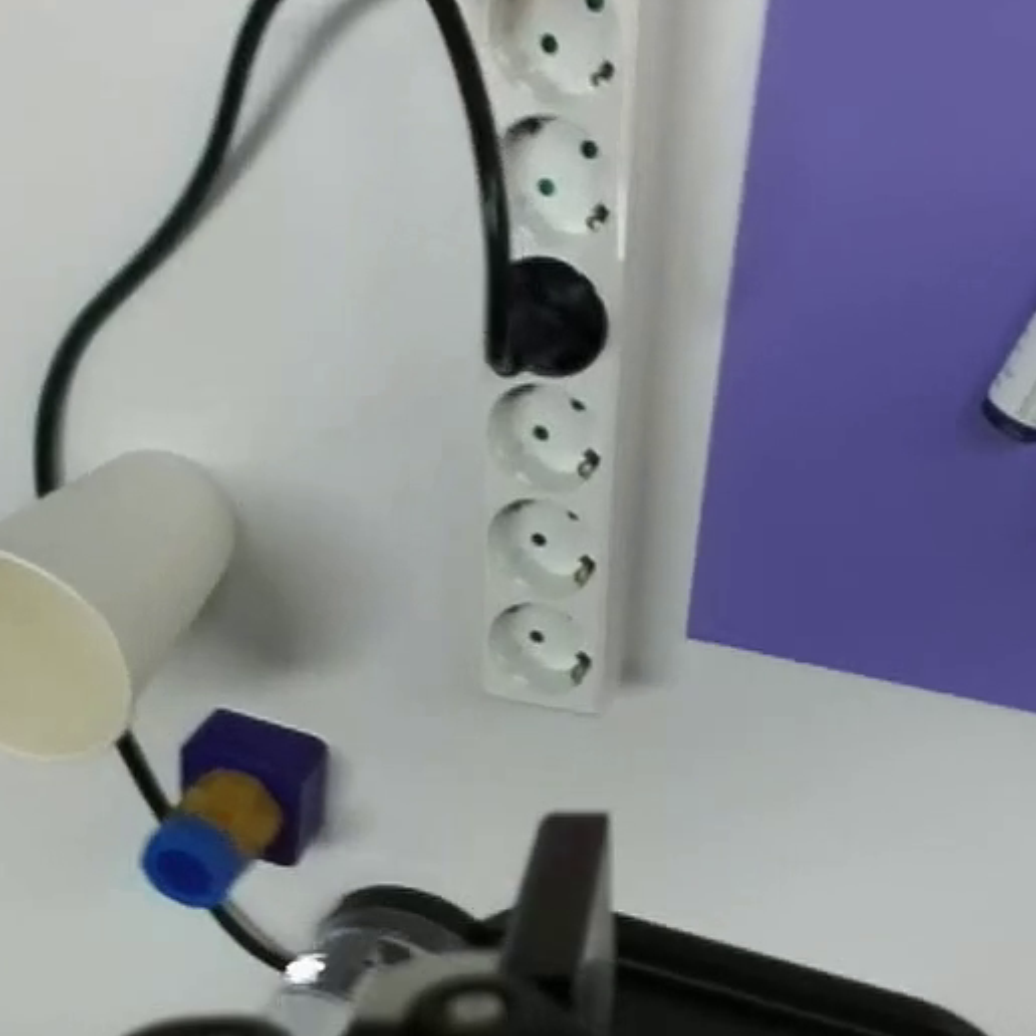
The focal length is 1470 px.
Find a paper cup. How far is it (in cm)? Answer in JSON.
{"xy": [39, 613], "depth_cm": 49.7}
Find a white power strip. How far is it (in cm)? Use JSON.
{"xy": [565, 101], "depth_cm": 44.2}
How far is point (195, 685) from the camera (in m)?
0.638
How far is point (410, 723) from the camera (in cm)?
62.7
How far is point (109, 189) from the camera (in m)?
0.514
